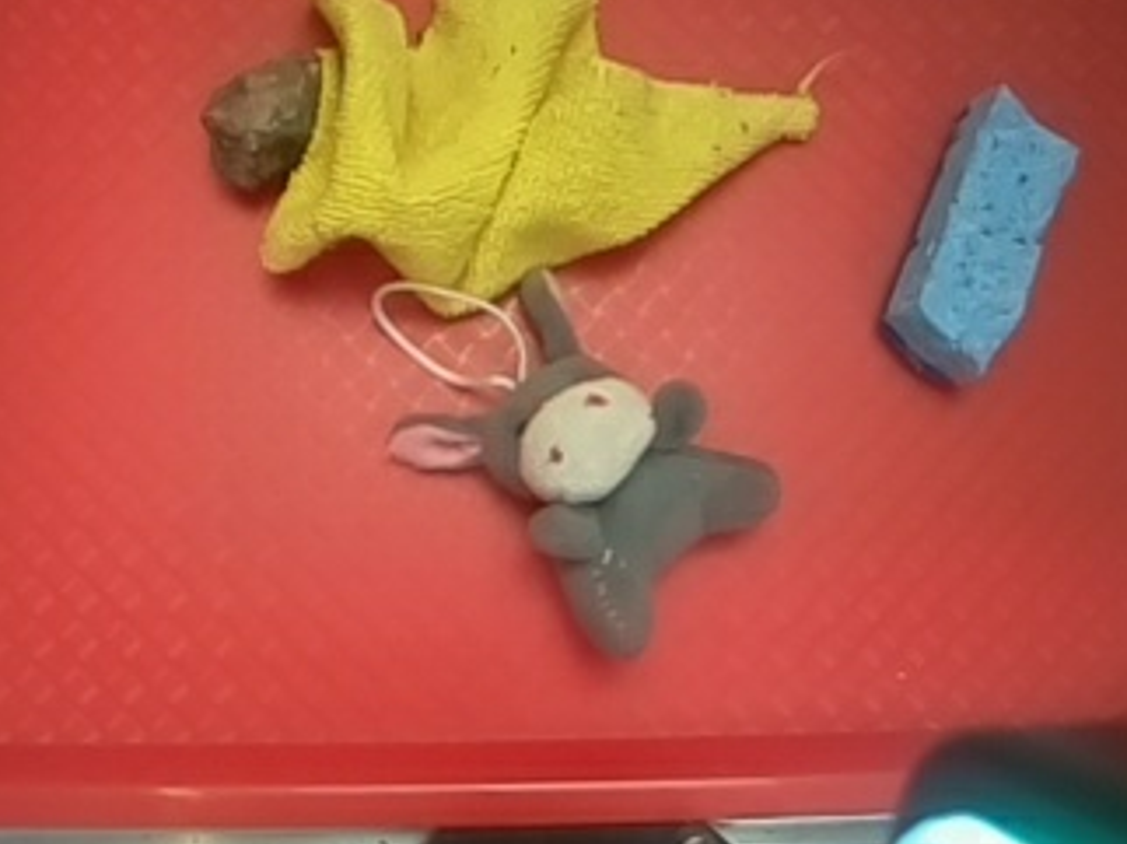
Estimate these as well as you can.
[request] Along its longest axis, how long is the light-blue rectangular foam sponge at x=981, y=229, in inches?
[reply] 2.9
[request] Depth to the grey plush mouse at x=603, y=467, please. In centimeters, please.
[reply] 26.5
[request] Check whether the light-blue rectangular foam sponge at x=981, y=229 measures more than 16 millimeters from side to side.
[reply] yes
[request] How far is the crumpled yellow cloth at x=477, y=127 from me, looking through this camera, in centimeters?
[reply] 27.7
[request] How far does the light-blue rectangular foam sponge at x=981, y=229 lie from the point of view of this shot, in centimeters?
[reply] 28.6
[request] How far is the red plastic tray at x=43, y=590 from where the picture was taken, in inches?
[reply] 11.7
